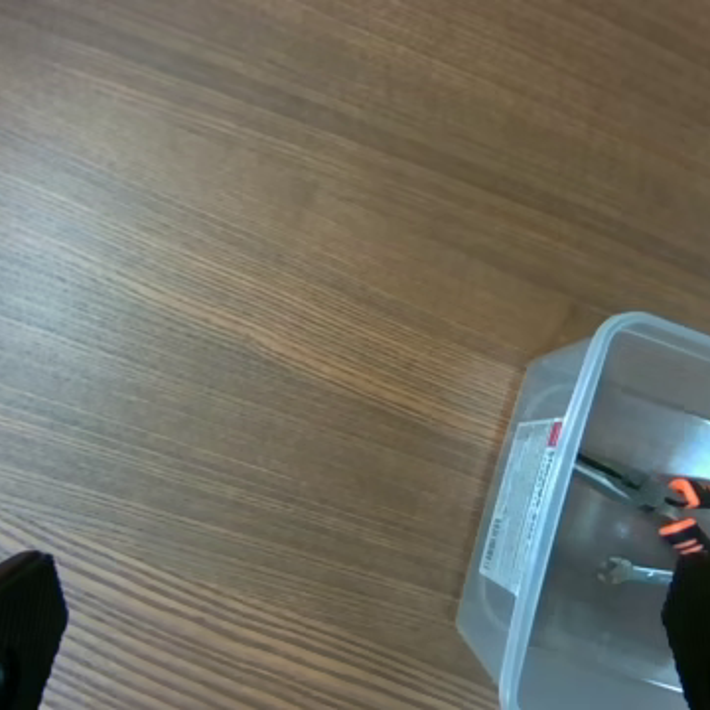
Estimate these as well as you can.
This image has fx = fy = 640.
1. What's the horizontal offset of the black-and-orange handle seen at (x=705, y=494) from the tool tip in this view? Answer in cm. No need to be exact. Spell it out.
twenty centimetres right
